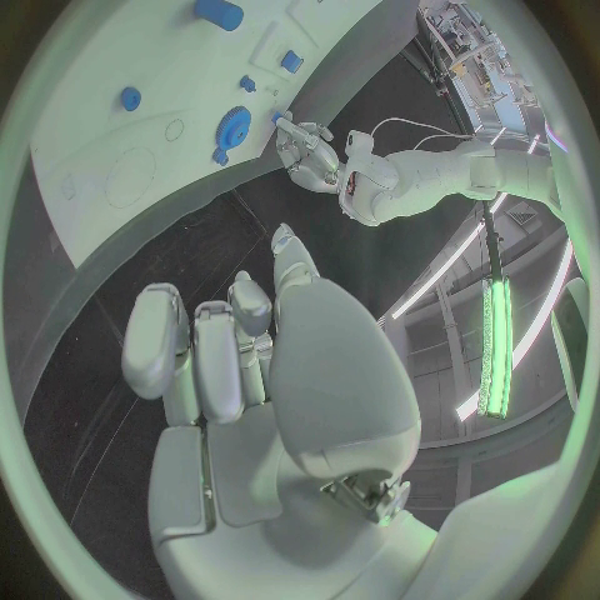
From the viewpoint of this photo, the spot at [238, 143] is 21 cm away.
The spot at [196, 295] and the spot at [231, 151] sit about 58 cm from each other.
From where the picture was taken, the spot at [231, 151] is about 25 cm away.
